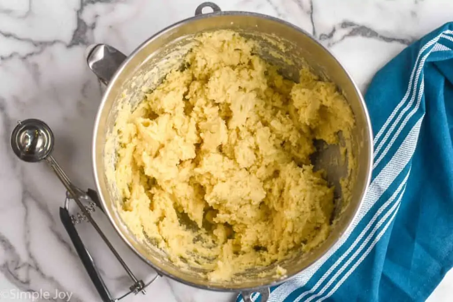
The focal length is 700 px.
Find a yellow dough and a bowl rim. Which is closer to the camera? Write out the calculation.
Yellow dough: at (228, 159), depth: about 59.4 cm
Bowl rim: at (109, 89), depth: about 53.7 cm
Depths: 53.7 < 59.4
Closer: bowl rim
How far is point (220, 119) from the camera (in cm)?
58.8
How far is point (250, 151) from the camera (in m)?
0.59
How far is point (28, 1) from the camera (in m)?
0.63
